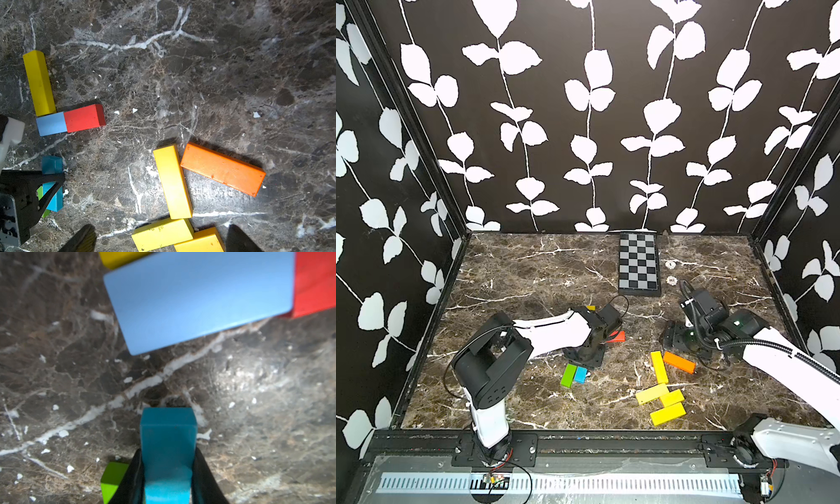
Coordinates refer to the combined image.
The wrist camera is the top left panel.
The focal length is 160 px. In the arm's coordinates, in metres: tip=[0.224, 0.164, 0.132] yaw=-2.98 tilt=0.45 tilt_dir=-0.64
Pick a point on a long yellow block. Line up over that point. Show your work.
Long yellow block: at (38, 82)
Going straight down, the gripper lands at: (188, 169)
Offset right in the image ~ -0.230 m
Offset up in the image ~ 0.105 m
Image right, in the arm's axes = (cos(yaw), sin(yaw)) = (cos(-2.98), sin(-2.98)) = (-0.987, -0.161)
Image up, in the arm's axes = (-sin(yaw), cos(yaw)) = (0.161, -0.987)
Move = offset right * image right + offset up * image up = -0.230 * (-0.987, -0.161) + 0.105 * (0.161, -0.987) = (0.244, -0.067) m
New position = tip + move = (0.224, 0.164) + (0.244, -0.067) = (0.468, 0.097) m
Length of the move = sqrt(0.244**2 + (-0.067)**2) = 0.253 m
Lined up before the move (within 0.02 m)? 0.253 >= 0.02, so no
